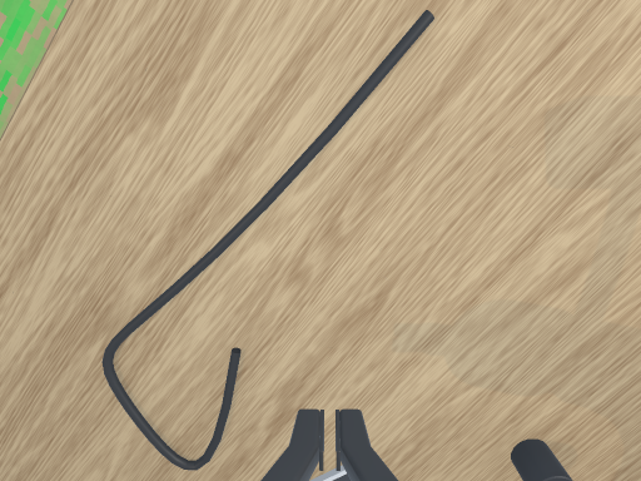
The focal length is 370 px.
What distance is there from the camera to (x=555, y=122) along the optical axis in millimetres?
200

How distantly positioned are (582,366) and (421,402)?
107 mm

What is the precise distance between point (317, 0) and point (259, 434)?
26.6 centimetres

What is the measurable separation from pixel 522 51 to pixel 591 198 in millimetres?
91

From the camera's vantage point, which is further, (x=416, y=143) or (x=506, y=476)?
(x=506, y=476)

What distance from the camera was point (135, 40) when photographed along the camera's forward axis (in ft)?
0.616

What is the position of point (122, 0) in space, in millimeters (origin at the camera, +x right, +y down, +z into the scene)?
(-97, -117, 183)

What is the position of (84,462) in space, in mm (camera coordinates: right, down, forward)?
(-168, 158, 265)

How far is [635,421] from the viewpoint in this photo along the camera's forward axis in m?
0.257

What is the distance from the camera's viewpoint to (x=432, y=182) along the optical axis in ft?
0.686

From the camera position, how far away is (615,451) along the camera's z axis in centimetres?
26.4

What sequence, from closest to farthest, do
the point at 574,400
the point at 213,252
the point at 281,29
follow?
the point at 281,29 → the point at 213,252 → the point at 574,400

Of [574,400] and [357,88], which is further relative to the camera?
[574,400]

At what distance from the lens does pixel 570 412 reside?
25.5 centimetres

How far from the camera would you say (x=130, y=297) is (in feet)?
0.749

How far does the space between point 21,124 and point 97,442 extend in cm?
21.2

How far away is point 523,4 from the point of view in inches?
7.24
